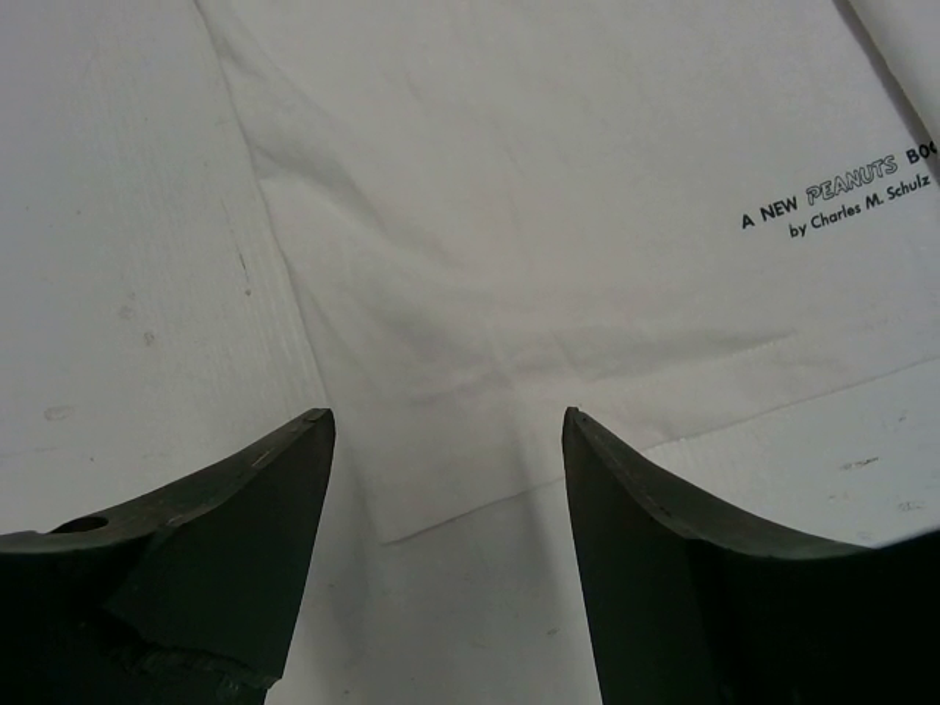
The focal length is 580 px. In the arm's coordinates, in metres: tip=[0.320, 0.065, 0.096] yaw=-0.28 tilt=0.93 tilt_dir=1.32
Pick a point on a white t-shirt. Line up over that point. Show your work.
White t-shirt: at (589, 221)
Spot straight below the gripper: (465, 411)
Gap right in the image ≈ 0.050 m
Gap up in the image ≈ 0.077 m
Image right, in the arm's axes = (cos(yaw), sin(yaw)) = (cos(-0.28), sin(-0.28)) = (0.961, -0.276)
Image up, in the arm's axes = (-sin(yaw), cos(yaw)) = (0.276, 0.961)
Move = gap right × image right + gap up × image up = 0.050 × (0.961, -0.276) + 0.077 × (0.276, 0.961) = (0.069, 0.060) m
New position = tip + move = (0.320, 0.065) + (0.069, 0.060) = (0.389, 0.125) m
Distance to move = √(0.069² + 0.060²) = 0.091 m
Lined up before moving (within 0.02 m)? 0.091 ≥ 0.02, so no
